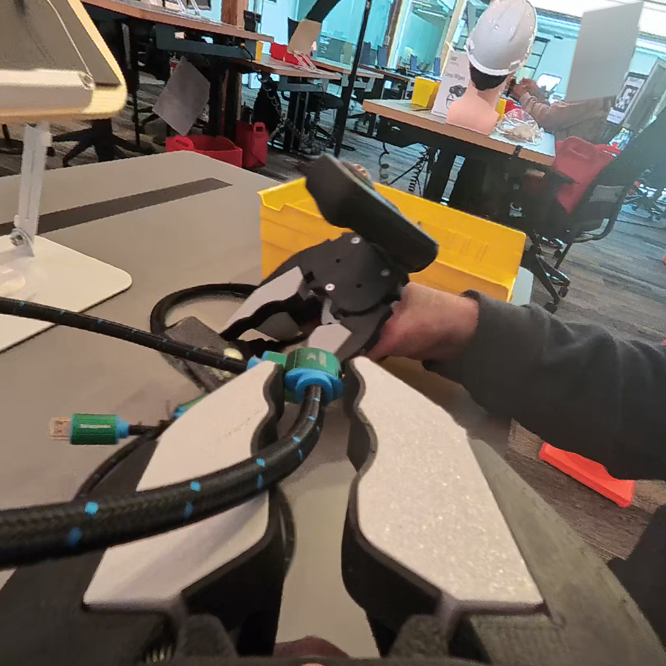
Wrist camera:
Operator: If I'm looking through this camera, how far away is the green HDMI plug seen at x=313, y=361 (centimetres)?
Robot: Close to 13.1cm.
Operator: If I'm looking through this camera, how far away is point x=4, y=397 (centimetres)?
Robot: Close to 29.9cm.
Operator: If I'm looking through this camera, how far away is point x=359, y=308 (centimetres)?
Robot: Close to 31.0cm.
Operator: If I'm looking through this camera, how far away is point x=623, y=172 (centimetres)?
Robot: Close to 234.5cm.
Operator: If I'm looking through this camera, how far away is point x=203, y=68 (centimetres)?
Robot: Close to 347.1cm.
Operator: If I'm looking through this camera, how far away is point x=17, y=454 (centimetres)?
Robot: Close to 26.1cm.
